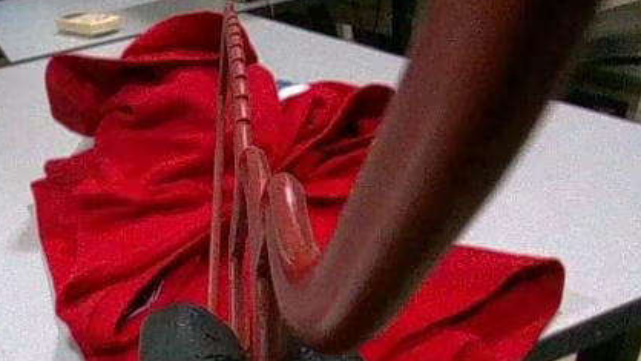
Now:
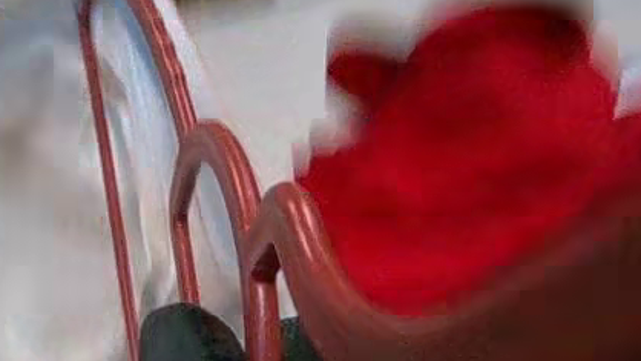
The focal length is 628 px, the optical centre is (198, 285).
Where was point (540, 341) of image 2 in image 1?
on the gripper
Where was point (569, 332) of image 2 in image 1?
on the gripper
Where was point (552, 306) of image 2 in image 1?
on the gripper
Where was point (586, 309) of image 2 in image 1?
on the gripper
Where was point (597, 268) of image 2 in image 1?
on the gripper
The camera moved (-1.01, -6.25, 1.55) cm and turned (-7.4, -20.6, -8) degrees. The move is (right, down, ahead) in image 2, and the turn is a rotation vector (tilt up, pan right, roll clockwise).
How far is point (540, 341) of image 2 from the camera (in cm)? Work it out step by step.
Same point in image 1: it moves with the camera, so can't triangulate
Depth by eye ≈ 4.4 cm
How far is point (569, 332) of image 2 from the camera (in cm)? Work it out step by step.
Same point in image 1: it moves with the camera, so can't triangulate
Depth by eye ≈ 4.2 cm
